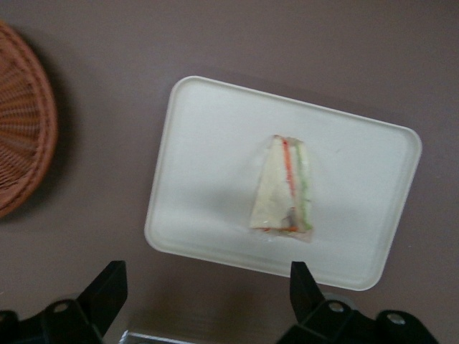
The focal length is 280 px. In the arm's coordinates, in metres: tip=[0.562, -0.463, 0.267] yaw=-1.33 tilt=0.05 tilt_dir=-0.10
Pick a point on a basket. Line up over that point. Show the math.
Basket: pixel (21, 144)
Going straight down, the gripper lands at: (219, 190)
Offset right in the image ≈ -0.280 m
Offset up in the image ≈ 0.075 m
Image right, in the arm's axes = (cos(yaw), sin(yaw)) = (cos(-1.33), sin(-1.33)) = (0.238, -0.971)
Image up, in the arm's axes = (-sin(yaw), cos(yaw)) = (0.971, 0.238)
Move = offset right * image right + offset up * image up = -0.280 * (0.238, -0.971) + 0.075 * (0.971, 0.238) = (0.006, 0.290) m
Goal = tip + move = (0.562, -0.463) + (0.006, 0.290) = (0.568, -0.173) m
Length of the move = sqrt(0.006^2 + 0.290^2) = 0.290 m
Lined up before the move (within 0.02 m)? 0.290 >= 0.02, so no
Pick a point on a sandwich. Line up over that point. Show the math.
Sandwich: pixel (283, 190)
Going straight down, the gripper lands at: (219, 190)
Offset right in the image ≈ 0.097 m
Offset up in the image ≈ -0.002 m
Image right, in the arm's axes = (cos(yaw), sin(yaw)) = (cos(-1.33), sin(-1.33)) = (0.238, -0.971)
Image up, in the arm's axes = (-sin(yaw), cos(yaw)) = (0.971, 0.238)
Move = offset right * image right + offset up * image up = 0.097 * (0.238, -0.971) + (-0.002) * (0.971, 0.238) = (0.021, -0.095) m
Goal = tip + move = (0.562, -0.463) + (0.021, -0.095) = (0.583, -0.558) m
Length of the move = sqrt(0.021^2 + (-0.095)^2) = 0.097 m
Lined up before the move (within 0.02 m)? 0.097 >= 0.02, so no
